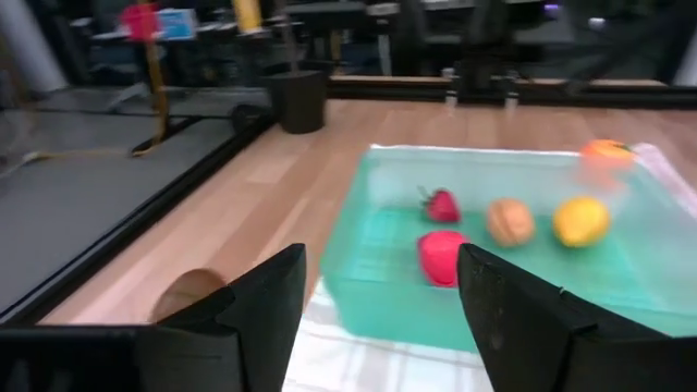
What distance is pixel column 638, row 110 from the camera at in cm?
60.1cm
What distance is pixel column 393, row 136 from the camera at in cm?
56.7cm
What distance is pixel column 220, row 268 from the camera at in cm?
33.5cm
What distance is pixel column 131, row 53 from the camera at in cm?
288.3cm
What distance is pixel column 143, row 255 from the camera at in cm?
35.7cm
What distance is pixel column 663, row 222 from the camera at in cm?
27.6cm
Pixel column 337, row 46 is how far from the camera in cm?
237.1cm
